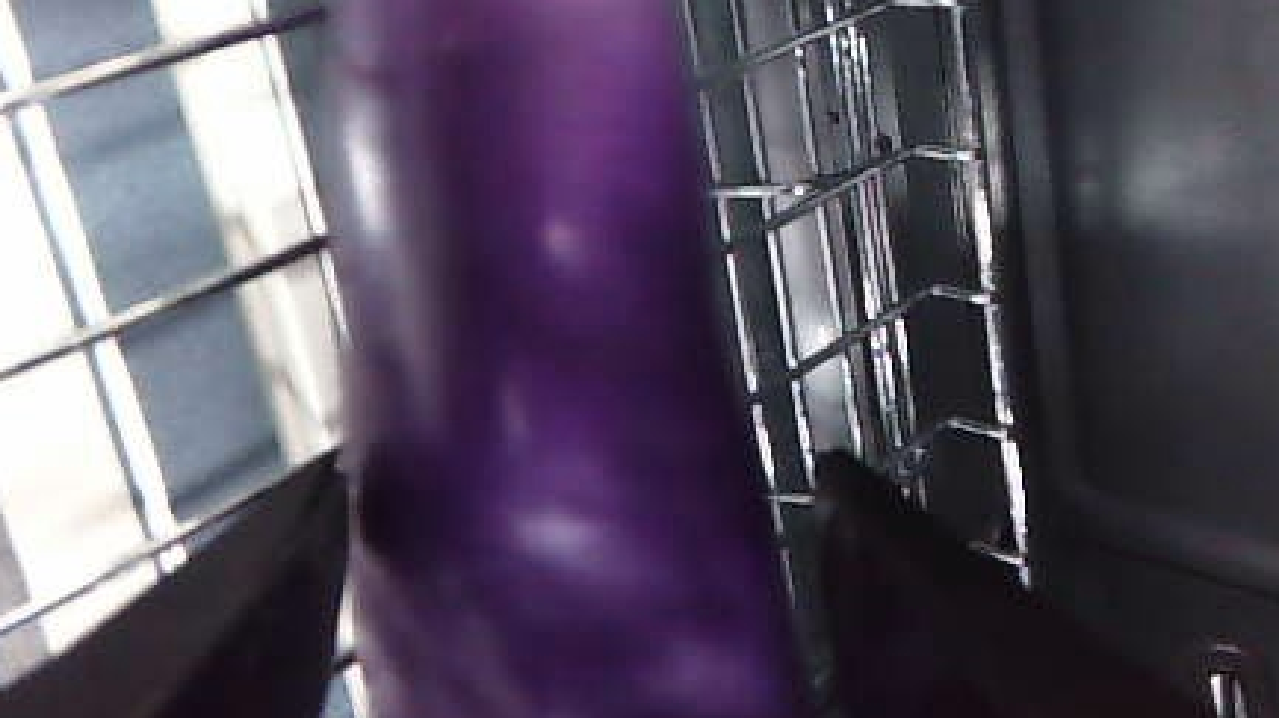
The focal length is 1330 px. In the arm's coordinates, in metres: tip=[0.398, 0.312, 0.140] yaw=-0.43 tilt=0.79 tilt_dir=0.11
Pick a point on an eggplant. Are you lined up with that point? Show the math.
Eggplant: at (586, 672)
Going straight down, the gripper lands at: (589, 499)
Offset right in the image ≈ -0.008 m
Offset up in the image ≈ -0.011 m
Image right, in the arm's axes = (cos(yaw), sin(yaw)) = (cos(-0.43), sin(-0.43)) = (0.909, -0.417)
Image up, in the arm's axes = (-sin(yaw), cos(yaw)) = (0.417, 0.909)
Move = offset right × image right + offset up × image up = -0.008 × (0.909, -0.417) + (-0.011) × (0.417, 0.909) = (-0.012, -0.007) m
New position = tip + move = (0.398, 0.312) + (-0.012, -0.007) = (0.386, 0.305) m
Distance to move = √((-0.012)² + (-0.007)²) = 0.014 m
Lined up (within 0.02 m)? 0.014 < 0.02, so yes
